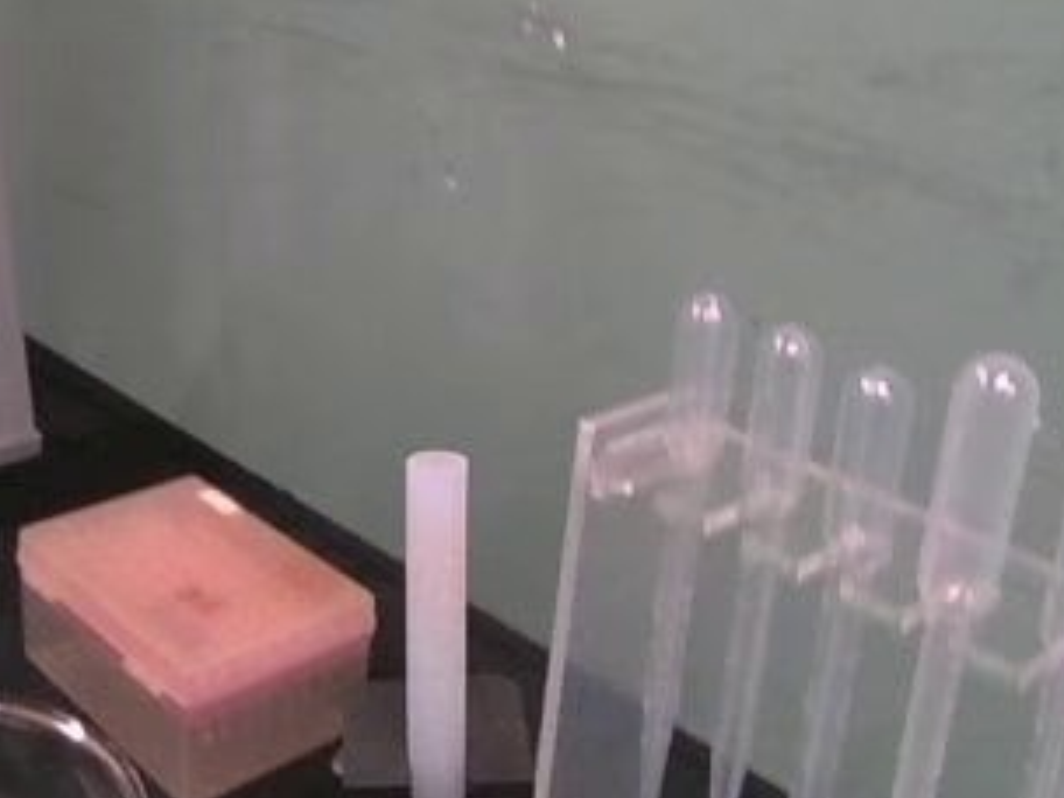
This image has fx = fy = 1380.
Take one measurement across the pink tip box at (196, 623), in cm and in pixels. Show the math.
Real size ≈ 12.7 cm
Opposite edges: (78, 511), (322, 743)
Size in pixels = √((322 - 78)² + (743 - 511)²) = 337 px
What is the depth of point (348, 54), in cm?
100.8
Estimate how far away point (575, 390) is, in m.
0.89
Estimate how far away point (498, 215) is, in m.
0.92
